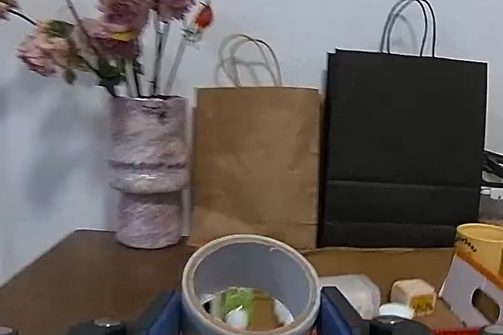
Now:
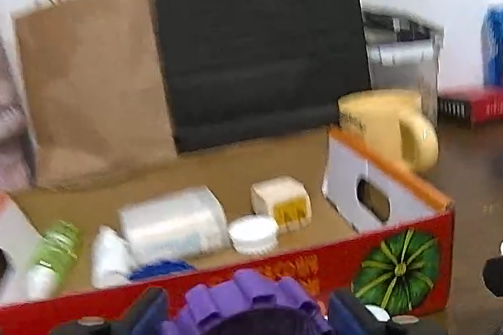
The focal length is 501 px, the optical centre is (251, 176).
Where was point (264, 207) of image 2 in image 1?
[404, 298]
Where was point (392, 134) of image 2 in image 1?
[495, 258]
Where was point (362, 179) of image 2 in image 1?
[478, 289]
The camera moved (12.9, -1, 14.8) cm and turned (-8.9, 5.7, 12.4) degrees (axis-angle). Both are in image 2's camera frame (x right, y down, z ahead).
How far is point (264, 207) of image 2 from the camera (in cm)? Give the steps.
Match in image 1: (404, 298)
Lens distortion: too large to triangulate
Depth by eye ≈ 44.5 cm
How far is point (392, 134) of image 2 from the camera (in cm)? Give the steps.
Match in image 1: (495, 258)
Lens distortion: too large to triangulate
Depth by eye ≈ 51.3 cm
